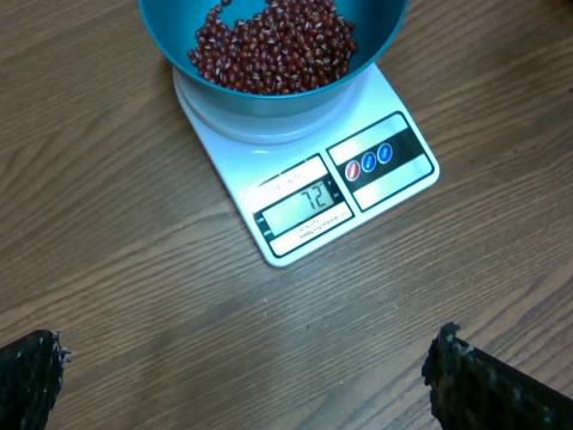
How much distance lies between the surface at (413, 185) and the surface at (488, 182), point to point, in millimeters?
69 millimeters
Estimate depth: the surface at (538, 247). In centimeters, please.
31.8 centimeters
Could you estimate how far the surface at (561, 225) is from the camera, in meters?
0.323 meters
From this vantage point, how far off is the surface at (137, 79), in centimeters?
32.8 centimeters
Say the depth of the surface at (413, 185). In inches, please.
12.0 inches
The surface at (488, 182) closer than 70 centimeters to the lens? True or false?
true
